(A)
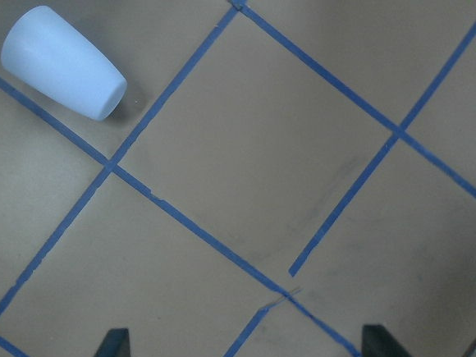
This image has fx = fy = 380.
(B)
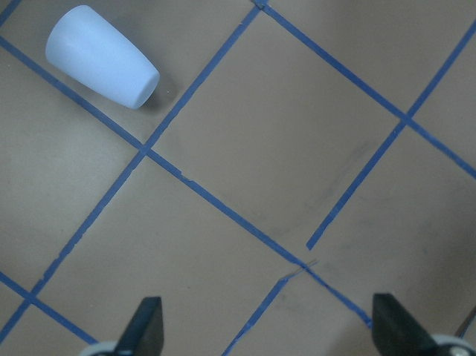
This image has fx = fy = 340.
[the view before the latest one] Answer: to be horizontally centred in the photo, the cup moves right.
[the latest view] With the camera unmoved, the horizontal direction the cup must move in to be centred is right.
